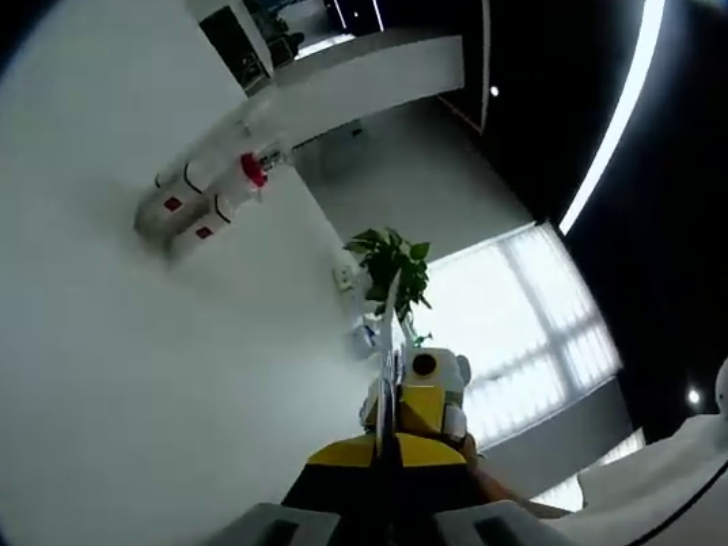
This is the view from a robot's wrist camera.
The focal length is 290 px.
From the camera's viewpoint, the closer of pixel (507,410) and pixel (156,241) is pixel (156,241).
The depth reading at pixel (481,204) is 8.7 ft.
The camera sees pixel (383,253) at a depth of 3.6 ft.
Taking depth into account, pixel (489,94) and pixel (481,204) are 4.0 ft apart.
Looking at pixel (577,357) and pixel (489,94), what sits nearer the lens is pixel (577,357).
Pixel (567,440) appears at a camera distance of 5.6 ft.
